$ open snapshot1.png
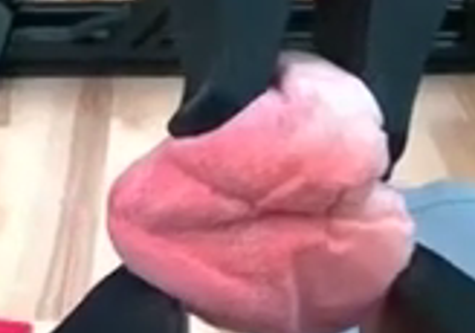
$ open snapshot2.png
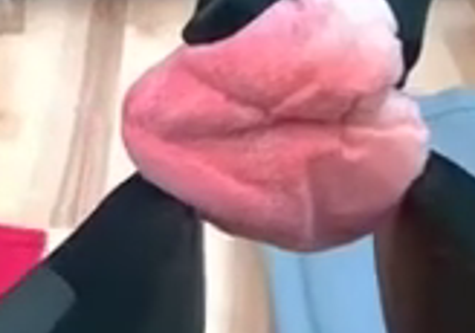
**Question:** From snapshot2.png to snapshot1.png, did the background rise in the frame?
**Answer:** no

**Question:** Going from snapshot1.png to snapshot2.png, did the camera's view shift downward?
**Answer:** yes

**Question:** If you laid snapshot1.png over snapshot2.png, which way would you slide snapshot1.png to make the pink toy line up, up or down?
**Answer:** up

